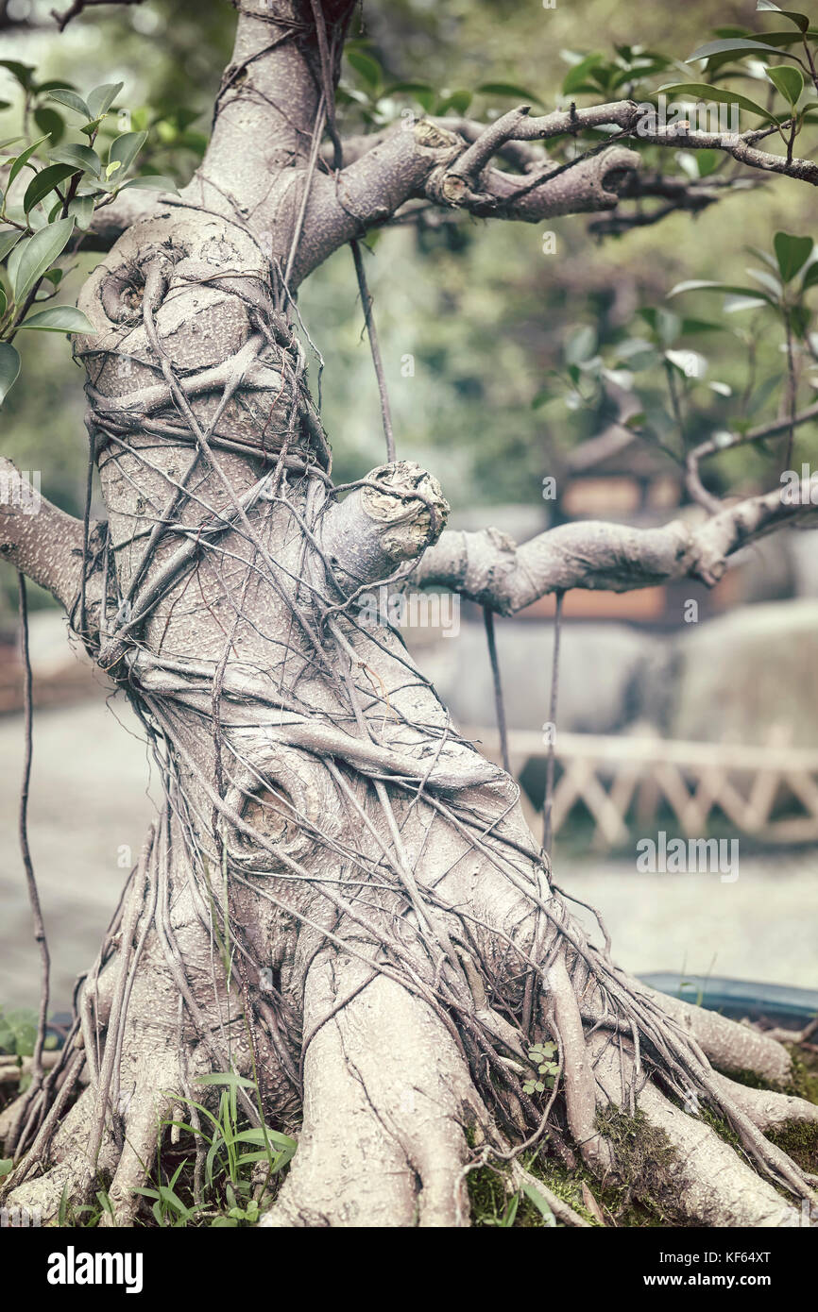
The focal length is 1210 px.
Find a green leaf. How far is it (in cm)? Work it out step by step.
Position in the image: (733, 49)
Endpoints: (689, 56), (784, 50)
Size in the image = √((784 - 689)² + (56 - 50)²) = 95 px
True size ≈ 6.9 cm
Distance = focal length × true size / size in the image = 1210 × 6.9 / 95 = 87.9 cm
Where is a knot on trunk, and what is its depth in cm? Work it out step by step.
Position in the image: (383, 524)
Endpoints: (332, 572), (433, 477)
Size in the image = √((433 - 332)² + (572 - 477)²) = 139 px
True size ≈ 10.3 cm
Distance = focal length × true size / size in the image = 1210 × 10.3 / 139 = 89.7 cm
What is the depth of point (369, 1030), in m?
0.897
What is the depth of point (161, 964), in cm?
98.4
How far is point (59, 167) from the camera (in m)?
0.887
